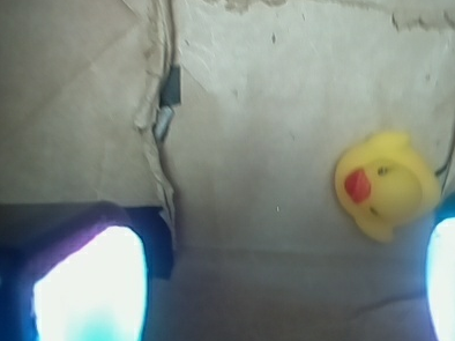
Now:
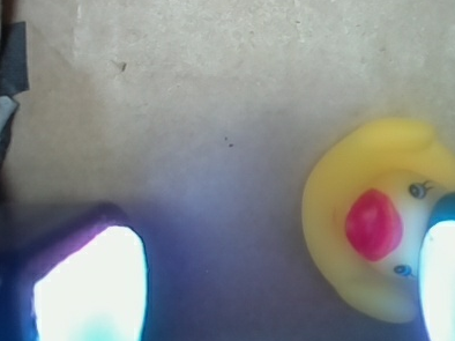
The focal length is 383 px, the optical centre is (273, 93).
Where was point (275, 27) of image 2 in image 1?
[320, 73]
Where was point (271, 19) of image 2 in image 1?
[318, 68]
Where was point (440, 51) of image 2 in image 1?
[410, 88]
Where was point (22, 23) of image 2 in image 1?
[178, 67]
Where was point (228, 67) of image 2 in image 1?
[294, 94]
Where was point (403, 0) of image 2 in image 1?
[390, 60]
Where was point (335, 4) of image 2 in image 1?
[353, 61]
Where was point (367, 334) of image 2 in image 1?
[368, 245]
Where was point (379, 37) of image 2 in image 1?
[377, 80]
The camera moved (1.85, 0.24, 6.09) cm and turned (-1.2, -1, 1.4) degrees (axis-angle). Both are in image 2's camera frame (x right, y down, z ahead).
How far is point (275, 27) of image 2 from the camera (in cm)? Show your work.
Same point in image 1: (320, 73)
Lens distortion: small
Corrected for the turn = (320, 73) rotated by (1.2, 1, -1.4) degrees = (326, 64)
Shift in x = 326 - 275 = 51 px
Pixels from centre = 326 - 273 = 53 px
Depth = (focal length * move right - pixels from centre * move ahead) / shift = (383 * 1.85 - 53 * 6.09) / 51 = (708.55 - 322.77) / 51 = 385.78 / 51 = 7.6 cm
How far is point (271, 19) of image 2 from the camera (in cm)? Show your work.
Same point in image 1: (318, 68)
Lens distortion: small
Corrected for the turn = (318, 68) rotated by (1.2, 1, -1.4) degrees = (324, 59)
Shift in x = 324 - 271 = 53 px
Pixels from centre = 324 - 273 = 51 px
Depth = (focal length * move right - pixels from centre * move ahead) / shift = (383 * 1.85 - 51 * 6.09) / 53 = (708.55 - 310.59) / 53 = 397.96 / 53 = 7.5 cm
